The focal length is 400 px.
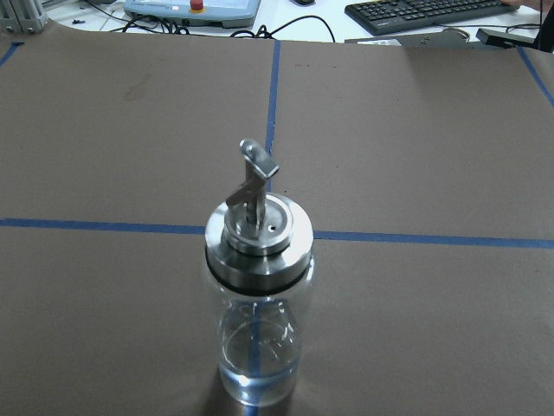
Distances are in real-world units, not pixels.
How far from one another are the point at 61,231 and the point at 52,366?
0.436 ft

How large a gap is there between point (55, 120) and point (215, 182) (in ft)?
0.755

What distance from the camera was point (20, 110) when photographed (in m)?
0.508

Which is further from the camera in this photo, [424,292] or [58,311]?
[424,292]

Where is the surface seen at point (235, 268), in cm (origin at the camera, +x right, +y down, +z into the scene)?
(-1.9, 2.7, 17.6)

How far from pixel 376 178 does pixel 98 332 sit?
31.7 centimetres

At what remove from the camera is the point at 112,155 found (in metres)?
0.461

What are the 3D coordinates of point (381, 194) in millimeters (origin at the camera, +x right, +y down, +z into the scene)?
(113, -13, 438)

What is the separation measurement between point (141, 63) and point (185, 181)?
262 millimetres

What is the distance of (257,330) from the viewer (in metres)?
0.214

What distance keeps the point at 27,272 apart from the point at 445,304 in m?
0.371

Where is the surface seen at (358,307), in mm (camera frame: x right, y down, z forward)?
(70, 87, 346)

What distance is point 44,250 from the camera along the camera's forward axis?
372mm

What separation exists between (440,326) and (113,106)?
0.459 m

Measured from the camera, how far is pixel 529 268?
0.381 metres

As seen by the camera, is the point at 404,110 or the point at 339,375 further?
the point at 404,110

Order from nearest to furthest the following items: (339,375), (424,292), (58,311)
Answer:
(339,375) < (58,311) < (424,292)

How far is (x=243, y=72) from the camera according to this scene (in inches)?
23.24

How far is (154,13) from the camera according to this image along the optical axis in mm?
878

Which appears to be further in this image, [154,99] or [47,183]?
[154,99]

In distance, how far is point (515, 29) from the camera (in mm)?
955

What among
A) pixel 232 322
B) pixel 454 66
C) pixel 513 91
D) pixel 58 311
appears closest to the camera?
pixel 232 322

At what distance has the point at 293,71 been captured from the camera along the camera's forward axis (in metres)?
0.598
